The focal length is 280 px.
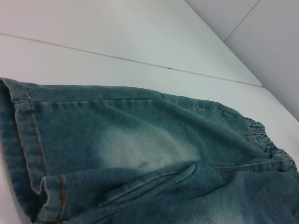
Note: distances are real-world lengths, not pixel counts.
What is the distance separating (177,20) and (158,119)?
580 mm

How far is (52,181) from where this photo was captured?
0.724 feet

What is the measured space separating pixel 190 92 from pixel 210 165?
8.22 inches

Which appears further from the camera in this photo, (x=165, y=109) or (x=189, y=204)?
(x=165, y=109)

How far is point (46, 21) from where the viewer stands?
45.8cm

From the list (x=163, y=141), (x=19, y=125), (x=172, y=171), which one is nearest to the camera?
(x=19, y=125)

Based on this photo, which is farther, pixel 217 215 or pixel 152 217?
pixel 217 215

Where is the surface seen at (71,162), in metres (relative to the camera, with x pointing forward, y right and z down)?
(0.286, -0.075, 0.049)

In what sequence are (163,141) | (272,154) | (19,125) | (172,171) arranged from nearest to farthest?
(19,125), (172,171), (163,141), (272,154)

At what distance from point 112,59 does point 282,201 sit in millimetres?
354

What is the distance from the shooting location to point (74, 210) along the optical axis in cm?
23.9

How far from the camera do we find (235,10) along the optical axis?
1037 mm

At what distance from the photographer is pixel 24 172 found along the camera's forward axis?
0.252 metres

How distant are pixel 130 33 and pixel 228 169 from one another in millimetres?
362

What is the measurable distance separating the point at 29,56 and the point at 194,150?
0.262m

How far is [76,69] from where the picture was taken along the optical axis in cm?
40.8

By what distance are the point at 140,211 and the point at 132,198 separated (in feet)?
0.050

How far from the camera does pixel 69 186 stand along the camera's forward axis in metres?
0.230

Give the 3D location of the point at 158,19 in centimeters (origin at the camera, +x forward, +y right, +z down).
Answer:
(80.6, 3.4, -26.4)

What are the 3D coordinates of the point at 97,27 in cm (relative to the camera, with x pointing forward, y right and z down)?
(54.7, -9.4, -16.5)

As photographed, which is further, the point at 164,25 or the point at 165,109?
the point at 164,25

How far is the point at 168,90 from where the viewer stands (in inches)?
20.73

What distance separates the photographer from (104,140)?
0.334 meters
